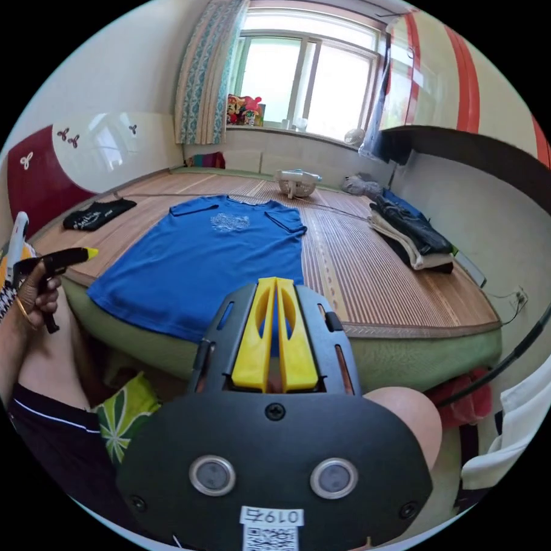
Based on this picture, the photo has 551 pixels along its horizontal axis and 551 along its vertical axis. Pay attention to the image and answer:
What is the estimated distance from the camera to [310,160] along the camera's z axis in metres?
2.009

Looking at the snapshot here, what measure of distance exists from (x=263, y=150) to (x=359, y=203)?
1.448 metres

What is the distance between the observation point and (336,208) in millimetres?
1166

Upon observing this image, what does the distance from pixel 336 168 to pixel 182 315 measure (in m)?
2.536

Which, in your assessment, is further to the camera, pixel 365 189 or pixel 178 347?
pixel 365 189

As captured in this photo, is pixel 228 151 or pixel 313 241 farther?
pixel 228 151

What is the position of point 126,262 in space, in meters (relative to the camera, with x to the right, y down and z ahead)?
(-0.485, -0.046, 0.432)

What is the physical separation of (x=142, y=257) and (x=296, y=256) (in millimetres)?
525

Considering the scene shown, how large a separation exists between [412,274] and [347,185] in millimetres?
1825

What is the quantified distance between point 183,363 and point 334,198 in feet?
5.453

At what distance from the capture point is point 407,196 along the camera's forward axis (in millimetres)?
1743

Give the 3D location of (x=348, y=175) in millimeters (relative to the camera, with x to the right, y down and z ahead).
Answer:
(1035, -1418, 2063)

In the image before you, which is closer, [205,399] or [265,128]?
[205,399]

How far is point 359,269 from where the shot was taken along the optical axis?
56.3 cm

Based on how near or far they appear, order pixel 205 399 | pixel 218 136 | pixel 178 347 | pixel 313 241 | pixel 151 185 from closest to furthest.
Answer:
pixel 205 399, pixel 178 347, pixel 313 241, pixel 151 185, pixel 218 136

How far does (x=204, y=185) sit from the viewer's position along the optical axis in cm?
123.5

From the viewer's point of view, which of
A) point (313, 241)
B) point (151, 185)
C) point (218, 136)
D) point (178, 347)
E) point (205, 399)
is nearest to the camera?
point (205, 399)

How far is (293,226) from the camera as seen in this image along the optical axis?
729mm

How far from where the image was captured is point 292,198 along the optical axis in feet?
4.005

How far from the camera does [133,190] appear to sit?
3.542 feet

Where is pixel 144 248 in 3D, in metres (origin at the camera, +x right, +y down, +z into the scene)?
(-0.462, -0.100, 0.496)

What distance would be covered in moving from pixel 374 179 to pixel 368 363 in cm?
262.6

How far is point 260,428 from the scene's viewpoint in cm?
3.8
